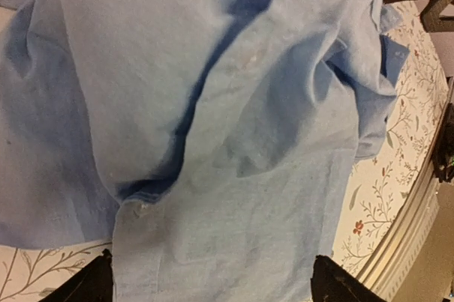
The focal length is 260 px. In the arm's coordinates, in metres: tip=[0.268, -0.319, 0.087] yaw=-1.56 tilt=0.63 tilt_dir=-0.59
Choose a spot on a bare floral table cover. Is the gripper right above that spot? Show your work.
Bare floral table cover: at (13, 278)
Where the gripper would land: (174, 232)
Error right in the picture ≈ -0.118 m
Error up in the picture ≈ -0.042 m
Picture right, in the arm's axes = (cos(yaw), sin(yaw)) = (cos(-1.56), sin(-1.56)) = (0.011, -1.000)
Picture up, in the arm's axes = (-sin(yaw), cos(yaw)) = (1.000, 0.011)
Move = error right · picture right + error up · picture up = -0.118 · (0.011, -1.000) + (-0.042) · (1.000, 0.011) = (-0.043, 0.118) m
New position = tip + move = (0.268, -0.319) + (-0.043, 0.118) = (0.225, -0.201) m
Distance to move = √((-0.043)² + 0.118²) = 0.126 m
Lined up (within 0.02 m)? 0.126 ≥ 0.02, so no
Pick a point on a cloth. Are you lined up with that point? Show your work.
Cloth: at (187, 107)
Where the gripper would land: (174, 232)
Error right in the picture ≈ -0.013 m (as if seen from straight overhead; perspective puts the point's pixel right of the landing spot)
Error up in the picture ≈ 0.062 m
Picture right, in the arm's axes = (cos(yaw), sin(yaw)) = (cos(-1.56), sin(-1.56)) = (0.011, -1.000)
Picture up, in the arm's axes = (-sin(yaw), cos(yaw)) = (1.000, 0.011)
Move = error right · picture right + error up · picture up = -0.013 · (0.011, -1.000) + 0.062 · (1.000, 0.011) = (0.062, 0.014) m
New position = tip + move = (0.268, -0.319) + (0.062, 0.014) = (0.330, -0.305) m
Distance to move = √(0.062² + 0.014²) = 0.064 m
Lined up (within 0.02 m)? 0.064 ≥ 0.02, so no
